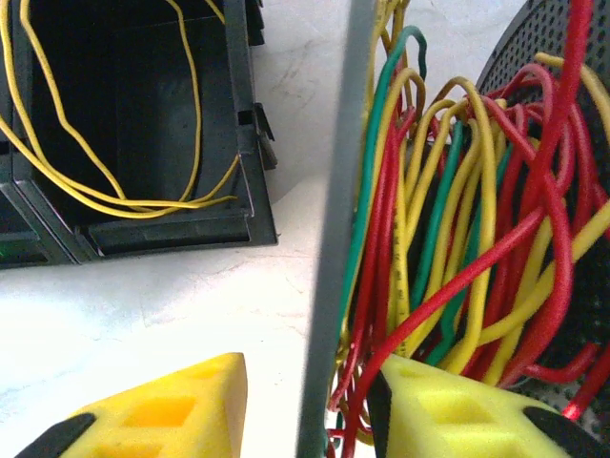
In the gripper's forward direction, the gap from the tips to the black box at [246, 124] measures 11.1 centimetres.
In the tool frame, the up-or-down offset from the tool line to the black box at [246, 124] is 3.9 centimetres up.
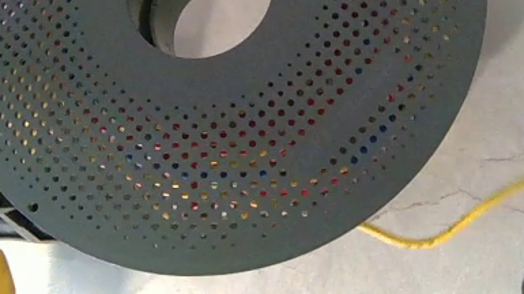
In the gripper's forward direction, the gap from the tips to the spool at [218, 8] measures 27.9 centimetres.
